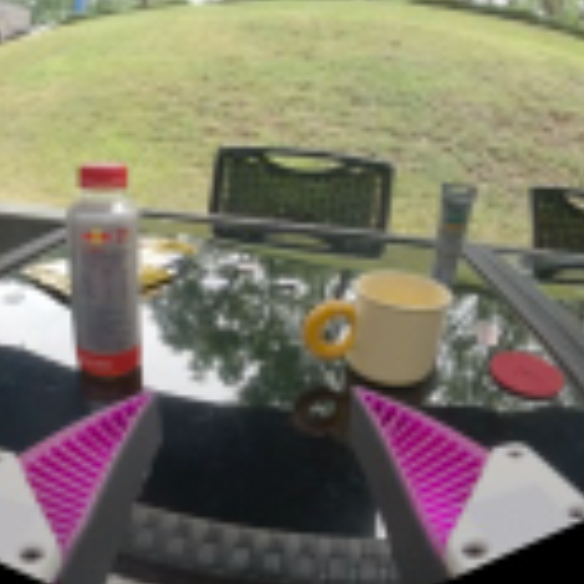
Checking: how far is the grassy slope @ column 286, row 83 from my camera right now? Tell me briefly. 3.72 m.
From where the camera is, is the light tan mug @ column 398, row 327 the more distant one compared to the spot at pixel column 490, row 119? Return a boolean. false
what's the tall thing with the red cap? It's a bottle with a grey body and a red band at the bottom.
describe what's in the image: A gripper with two magenta ribbed fingers faces a glossy outdoor table holding a bottle, a cream mug, a tube and a red disc, with chairs and grass behind.
How much distance lies between the spot at pixel column 58, row 7 and the spot at pixel column 429, row 119, point to point? Tell me briefly. About 4.45 m.
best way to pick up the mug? by its handle, keeping it upright
In terms of depth, which comes first from the camera: the spot at pixel column 58, row 7 or the spot at pixel column 205, row 246? Use a full sentence. The closer one is the spot at pixel column 205, row 246.
